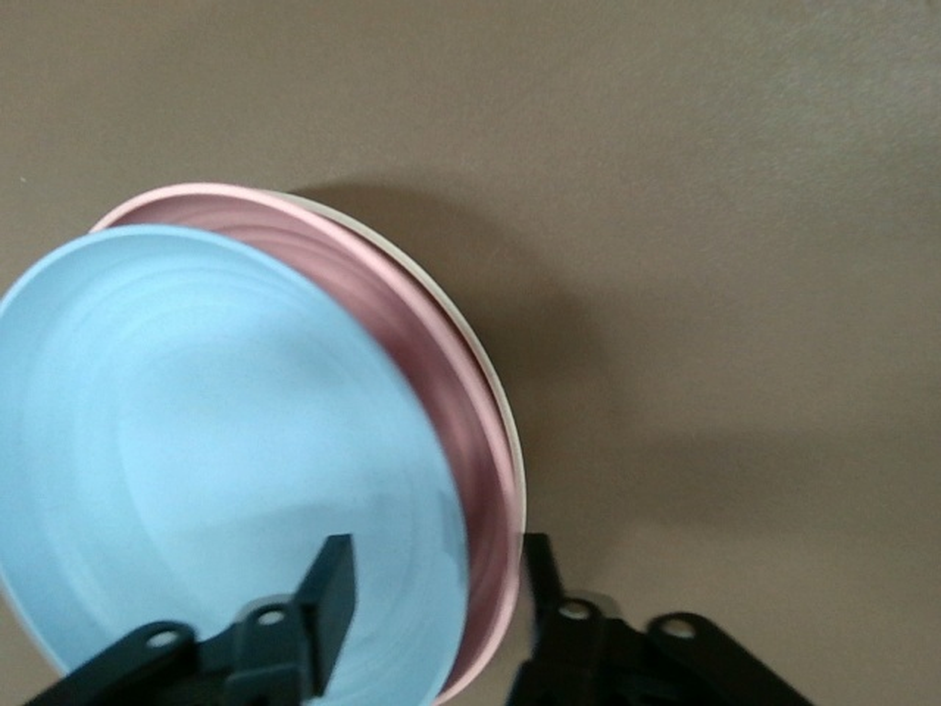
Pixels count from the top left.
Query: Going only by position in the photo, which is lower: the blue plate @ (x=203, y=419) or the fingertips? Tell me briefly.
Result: In the photo, the fingertips appear lower than the blue plate @ (x=203, y=419).
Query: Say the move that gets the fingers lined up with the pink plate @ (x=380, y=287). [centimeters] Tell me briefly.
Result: 1.5 centimetres to the left and 7.9 centimetres up, roughly.
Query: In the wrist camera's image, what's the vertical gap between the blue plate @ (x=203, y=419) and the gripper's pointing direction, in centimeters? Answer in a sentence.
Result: That's 3.3 centimetres up, gripper frame.
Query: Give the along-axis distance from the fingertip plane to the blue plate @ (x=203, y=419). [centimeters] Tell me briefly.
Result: 3.7 centimetres.
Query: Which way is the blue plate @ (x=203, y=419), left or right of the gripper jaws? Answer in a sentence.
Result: For the blue plate @ (x=203, y=419), it's left.
